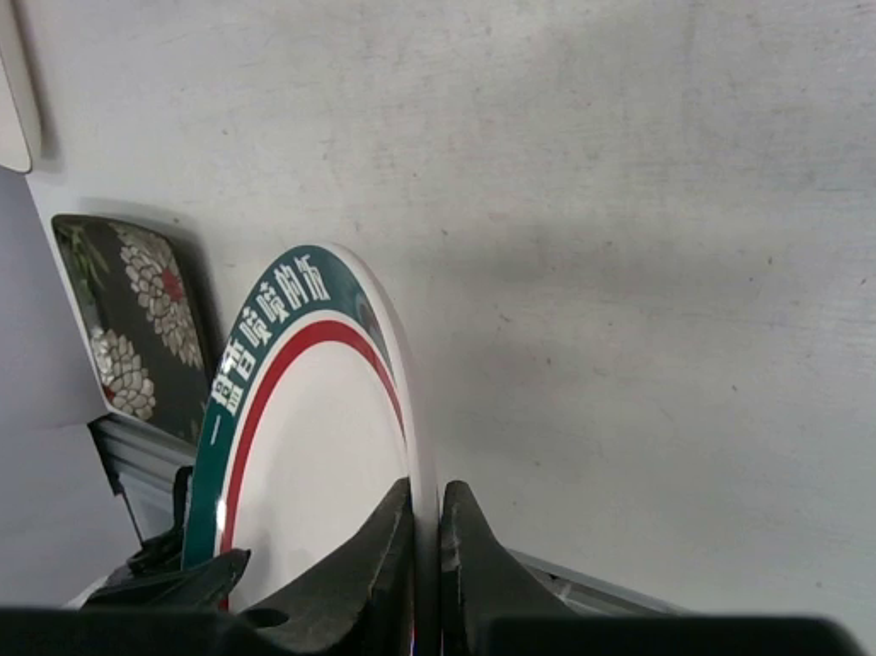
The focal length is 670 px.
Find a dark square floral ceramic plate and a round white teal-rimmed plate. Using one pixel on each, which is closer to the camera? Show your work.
Dark square floral ceramic plate: at (130, 288), depth ~ 58.1 cm
Round white teal-rimmed plate: at (312, 433), depth ~ 21.9 cm
Comparison: 21.9 < 58.1
Answer: round white teal-rimmed plate
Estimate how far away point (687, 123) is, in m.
0.267
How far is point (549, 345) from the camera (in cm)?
35.1
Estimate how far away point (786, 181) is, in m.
0.254
